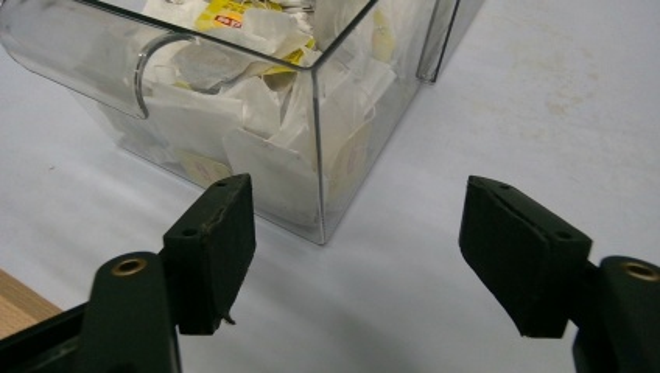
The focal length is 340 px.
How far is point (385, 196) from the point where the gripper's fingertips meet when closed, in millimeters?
66

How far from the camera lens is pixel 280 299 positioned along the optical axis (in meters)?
0.146

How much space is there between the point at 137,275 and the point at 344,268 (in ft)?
0.340

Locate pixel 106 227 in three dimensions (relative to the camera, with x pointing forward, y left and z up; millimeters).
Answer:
(165, 109, -20)

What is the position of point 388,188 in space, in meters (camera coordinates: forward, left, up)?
(0.178, -0.031, -0.001)

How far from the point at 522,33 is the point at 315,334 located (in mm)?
270

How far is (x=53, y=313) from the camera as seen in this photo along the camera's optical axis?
5.56 inches

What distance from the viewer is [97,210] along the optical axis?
6.73 inches

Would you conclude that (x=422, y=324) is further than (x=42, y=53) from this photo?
Yes

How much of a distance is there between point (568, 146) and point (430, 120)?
0.080m

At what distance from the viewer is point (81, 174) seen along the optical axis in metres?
0.184

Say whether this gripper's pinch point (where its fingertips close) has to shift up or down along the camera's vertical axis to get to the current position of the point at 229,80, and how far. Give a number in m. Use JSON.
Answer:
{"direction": "up", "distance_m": 0.050}

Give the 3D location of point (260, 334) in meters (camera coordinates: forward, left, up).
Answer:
(0.137, 0.028, -0.061)

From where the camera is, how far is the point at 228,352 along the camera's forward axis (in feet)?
0.438

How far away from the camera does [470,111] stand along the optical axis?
0.211 meters

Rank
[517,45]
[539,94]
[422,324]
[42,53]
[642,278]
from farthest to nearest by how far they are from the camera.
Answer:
[517,45] → [539,94] → [422,324] → [42,53] → [642,278]

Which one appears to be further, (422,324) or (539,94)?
(539,94)

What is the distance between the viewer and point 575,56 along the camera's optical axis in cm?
24.5

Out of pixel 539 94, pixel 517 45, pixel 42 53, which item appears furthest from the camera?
pixel 517 45

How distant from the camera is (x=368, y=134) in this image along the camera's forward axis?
14.8cm

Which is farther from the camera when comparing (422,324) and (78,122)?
(78,122)

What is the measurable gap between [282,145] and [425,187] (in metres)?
0.095

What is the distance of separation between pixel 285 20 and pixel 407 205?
10.3cm

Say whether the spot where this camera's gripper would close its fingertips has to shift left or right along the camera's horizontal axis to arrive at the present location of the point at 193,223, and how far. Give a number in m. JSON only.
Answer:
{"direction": "left", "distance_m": 0.038}

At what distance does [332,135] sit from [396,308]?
7.8cm

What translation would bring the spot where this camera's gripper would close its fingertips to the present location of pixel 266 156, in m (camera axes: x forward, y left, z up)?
(0.008, 0.031, 0.017)

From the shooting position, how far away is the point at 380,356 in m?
0.133
